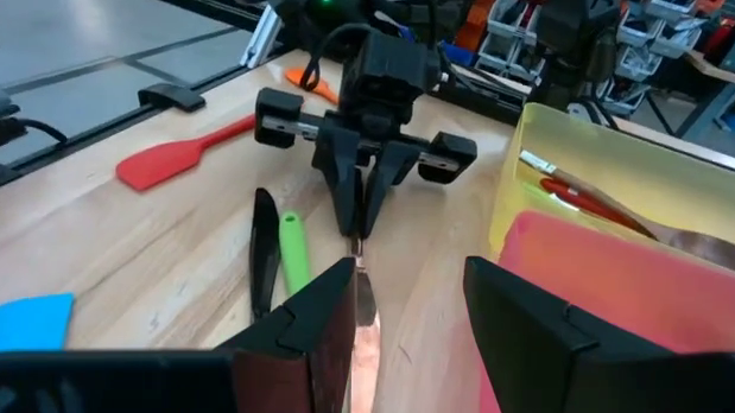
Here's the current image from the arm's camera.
Can you tell how far the point at (499, 156) is from the camera?
Answer: Maybe 43.1 centimetres.
How much distance separates the camera from the point at (397, 179)?
Answer: The point at (397, 179) sits about 31.8 centimetres away.
What distance separates the point at (533, 269) from the camera?
Answer: 25.9 centimetres.
Find the depth of the point at (480, 221).
Answer: Roughly 33.3 centimetres.
the point at (672, 23) further from lens than the point at (609, 40)
Reply YES or NO.
Answer: YES
Depth to the point at (596, 239), please.
Answer: The camera is 23.9 centimetres from the point at (596, 239).
